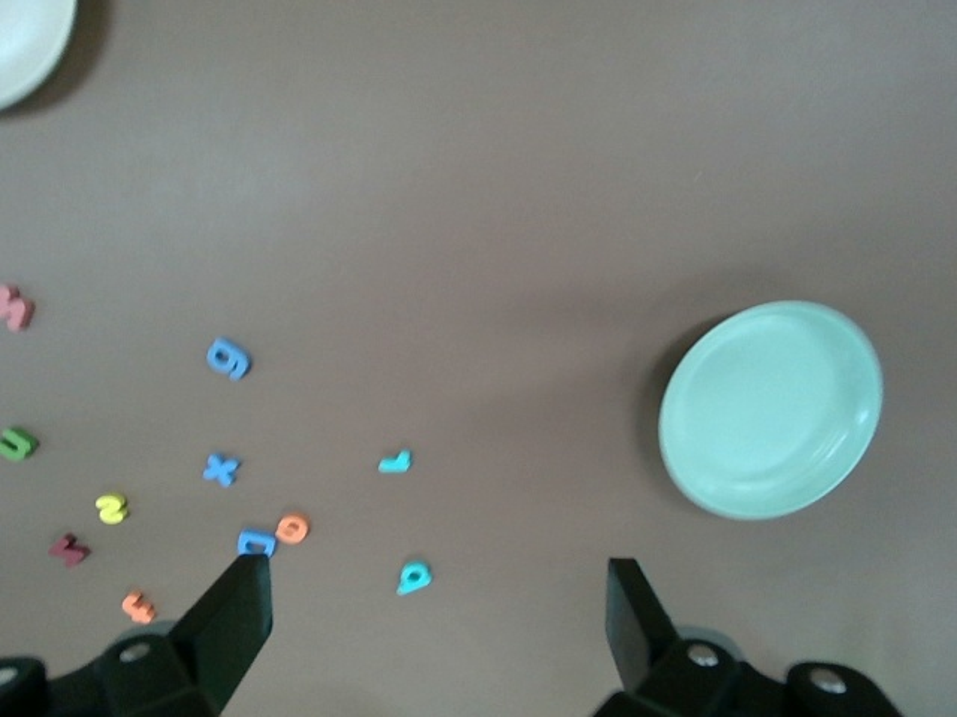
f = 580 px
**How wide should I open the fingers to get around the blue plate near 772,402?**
20.2 cm

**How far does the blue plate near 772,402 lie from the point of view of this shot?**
51.7 cm

